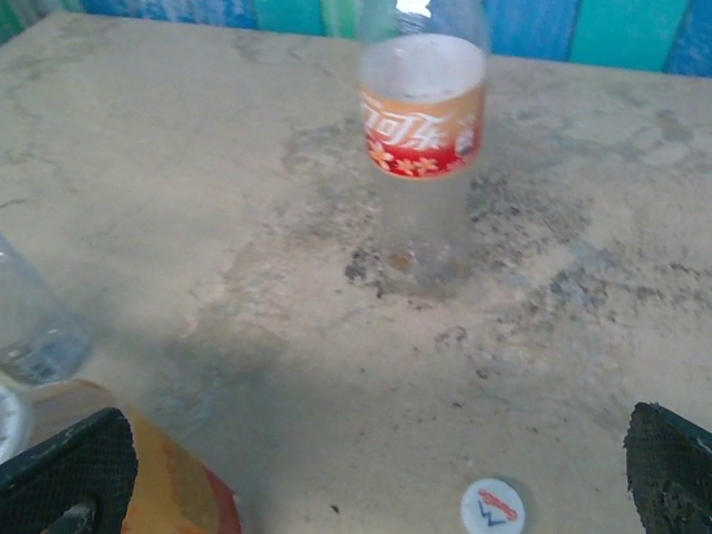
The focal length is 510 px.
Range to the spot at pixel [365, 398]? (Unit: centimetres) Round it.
31cm.
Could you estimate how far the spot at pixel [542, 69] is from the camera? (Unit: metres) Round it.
0.51m.
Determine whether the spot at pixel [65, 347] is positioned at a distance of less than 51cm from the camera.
Yes.
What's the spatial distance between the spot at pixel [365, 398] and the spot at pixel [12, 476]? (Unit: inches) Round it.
10in.
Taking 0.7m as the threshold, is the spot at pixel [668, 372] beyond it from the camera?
No.
